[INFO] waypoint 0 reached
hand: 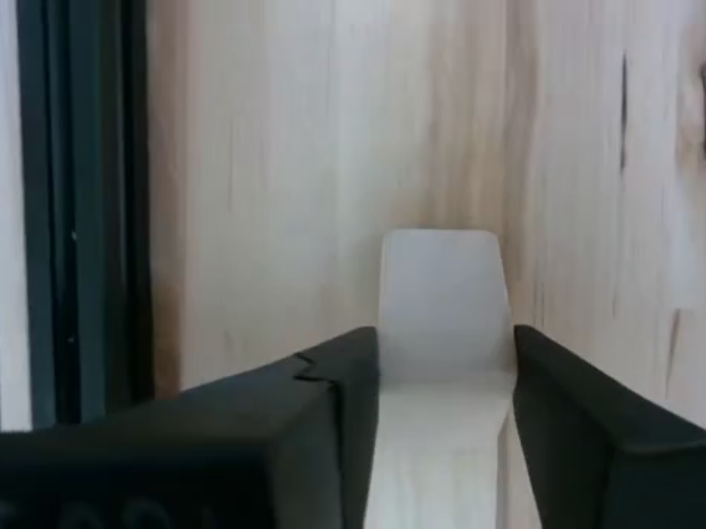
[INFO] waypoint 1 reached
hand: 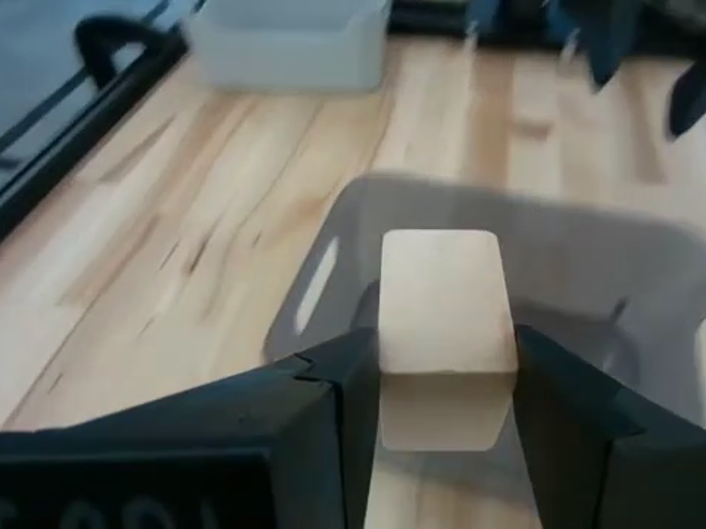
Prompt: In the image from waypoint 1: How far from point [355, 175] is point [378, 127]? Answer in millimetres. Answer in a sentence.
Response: Point [378, 127] and point [355, 175] sit about 70 millimeters from each other.

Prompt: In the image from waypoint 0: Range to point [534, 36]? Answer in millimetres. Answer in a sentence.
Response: The distance between the lens and point [534, 36] is 114 millimeters.

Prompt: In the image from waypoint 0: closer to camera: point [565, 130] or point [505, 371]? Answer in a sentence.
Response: Between point [565, 130] and point [505, 371], the lens is nearest to point [505, 371].

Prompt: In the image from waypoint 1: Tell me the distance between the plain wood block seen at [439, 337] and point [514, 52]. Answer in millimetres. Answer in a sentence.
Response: The real-world distance between the plain wood block seen at [439, 337] and point [514, 52] is approximately 513 millimeters.

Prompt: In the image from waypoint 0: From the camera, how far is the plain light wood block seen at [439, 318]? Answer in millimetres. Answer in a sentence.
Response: The plain light wood block seen at [439, 318] lies at roughly 97 millimeters from the camera.

